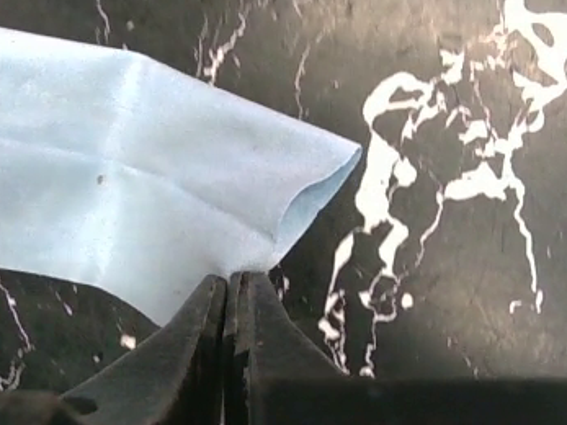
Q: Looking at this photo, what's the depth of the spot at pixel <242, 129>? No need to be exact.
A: about 16 centimeters
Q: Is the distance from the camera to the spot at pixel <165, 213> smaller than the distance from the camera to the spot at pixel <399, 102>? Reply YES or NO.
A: YES
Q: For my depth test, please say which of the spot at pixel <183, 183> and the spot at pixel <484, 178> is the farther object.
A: the spot at pixel <484, 178>
